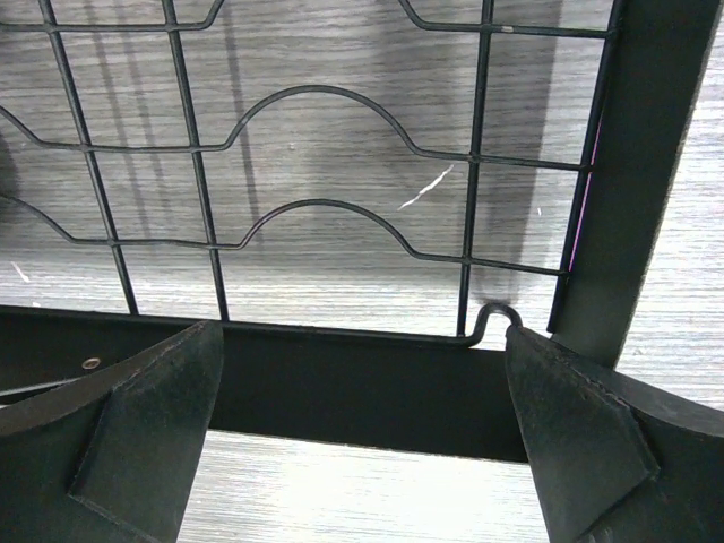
Input: Now find how far the surface at (539, 37) is from the surface at (611, 141).
Output: 4.2 cm
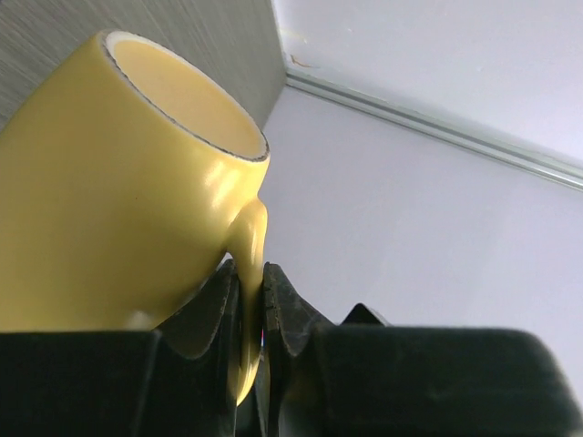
Input: Now find how far the surface at (326, 291) is from the surface at (327, 181).
Output: 22.2 cm
